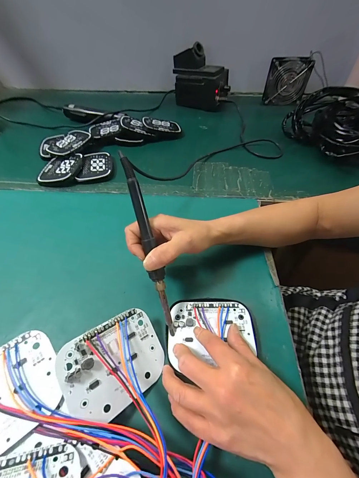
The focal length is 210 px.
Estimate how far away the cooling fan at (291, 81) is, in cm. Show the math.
Opposite edges: (263, 103), (314, 60)
Real size ≈ 21.2 cm
Apparent size = √((314 − 263)² + (103 − 60)²) = 67 px
Distance = focal length × real size / apparent size = 210 × 21.2 / 67 = 66.4 cm
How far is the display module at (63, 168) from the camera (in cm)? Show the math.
Opposite edges: (38, 175), (81, 167)
Real size ≈ 9.8 cm
Apparent size = √((81 − 38)² + (175 − 167)²) = 44 px
Distance = focal length × real size / apparent size = 210 × 9.8 / 44 = 46.8 cm
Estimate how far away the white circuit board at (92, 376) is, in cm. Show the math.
Opposite edges: (63, 397), (161, 344)
Real size ≈ 11.6 cm
Apparent size = √((161 − 63)² + (397 − 344)²) = 111 px
Distance = focal length × real size / apparent size = 210 × 11.6 / 111 = 21.9 cm
